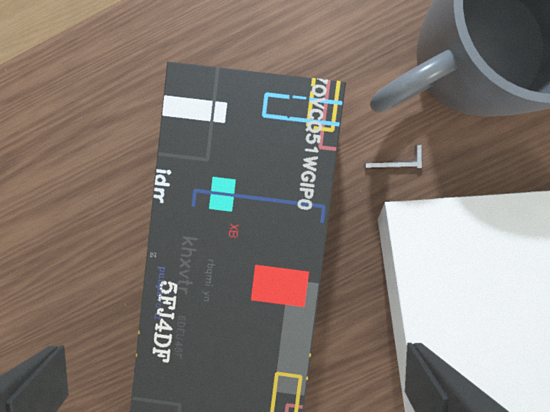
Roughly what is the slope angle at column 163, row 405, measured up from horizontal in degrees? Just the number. 0
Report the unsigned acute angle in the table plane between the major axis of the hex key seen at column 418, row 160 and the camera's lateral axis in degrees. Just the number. 1
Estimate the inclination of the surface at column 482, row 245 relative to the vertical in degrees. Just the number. 66
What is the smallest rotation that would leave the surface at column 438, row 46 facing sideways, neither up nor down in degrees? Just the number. 2
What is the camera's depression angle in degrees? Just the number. 86
